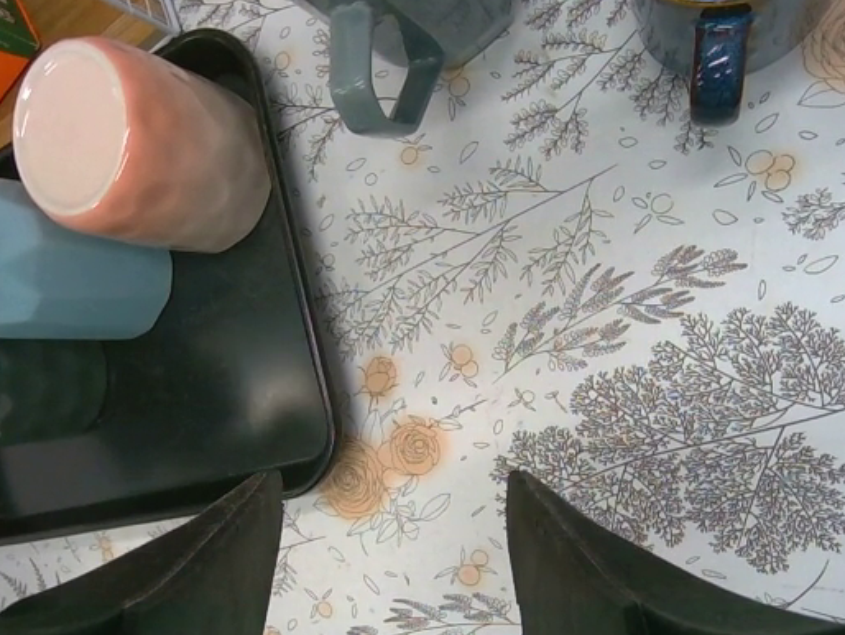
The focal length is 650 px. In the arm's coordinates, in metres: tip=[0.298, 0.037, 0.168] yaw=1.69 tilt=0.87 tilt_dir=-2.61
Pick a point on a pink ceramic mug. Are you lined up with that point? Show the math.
Pink ceramic mug: pixel (140, 153)
Going straight down, the gripper lands at: (549, 412)
Error right in the picture ≈ -0.151 m
Error up in the picture ≈ 0.109 m
Picture right, in the arm's axes = (cos(yaw), sin(yaw)) = (cos(1.69), sin(1.69)) = (-0.119, 0.993)
Picture up, in the arm's axes = (-sin(yaw), cos(yaw)) = (-0.993, -0.119)
Move = error right · picture right + error up · picture up = -0.151 · (-0.119, 0.993) + 0.109 · (-0.993, -0.119) = (-0.090, -0.163) m
Goal = tip + move = (0.298, 0.037) + (-0.090, -0.163) = (0.208, -0.126) m
Length of the move = √((-0.090)² + (-0.163)²) = 0.186 m
Lined up (within 0.02 m)? 0.186 ≥ 0.02, so no
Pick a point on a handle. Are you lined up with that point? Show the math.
Handle: pixel (720, 51)
Going straight down, the gripper lands at: (549, 412)
Error right in the picture ≈ 0.064 m
Error up in the picture ≈ 0.115 m
Picture right, in the arm's axes = (cos(yaw), sin(yaw)) = (cos(1.69), sin(1.69)) = (-0.119, 0.993)
Picture up, in the arm's axes = (-sin(yaw), cos(yaw)) = (-0.993, -0.119)
Move = error right · picture right + error up · picture up = 0.064 · (-0.119, 0.993) + 0.115 · (-0.993, -0.119) = (-0.122, 0.050) m
Goal = tip + move = (0.298, 0.037) + (-0.122, 0.050) = (0.176, 0.087) m
Length of the move = √((-0.122)² + 0.050²) = 0.132 m
Lined up (within 0.02 m)? 0.132 ≥ 0.02, so no
